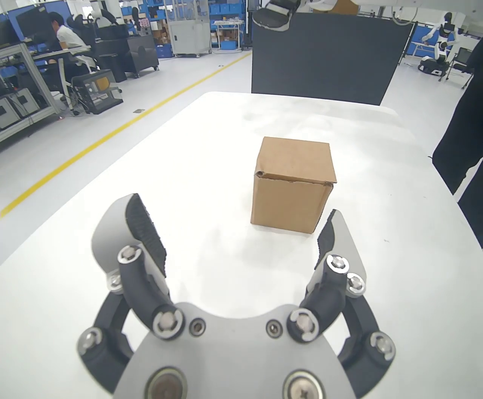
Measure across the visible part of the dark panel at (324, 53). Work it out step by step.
Actual size ≈ 73.5 cm
Edges: (253, 47), (399, 61)
Apparent size = √((399 − 253)² + (61 − 47)²) = 147 px
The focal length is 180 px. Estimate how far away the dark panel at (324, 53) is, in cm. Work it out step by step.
Depth = focal length × actual size / apparent size = 180 × 73.5 / 147 = 90.0 cm
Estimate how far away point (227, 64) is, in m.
4.218
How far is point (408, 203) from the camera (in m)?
0.251
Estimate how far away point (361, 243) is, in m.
0.212
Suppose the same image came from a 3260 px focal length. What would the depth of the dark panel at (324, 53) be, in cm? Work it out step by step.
Depth = focal length × actual size / apparent size = 3260 × 73.5 / 147 = 1630.0 cm
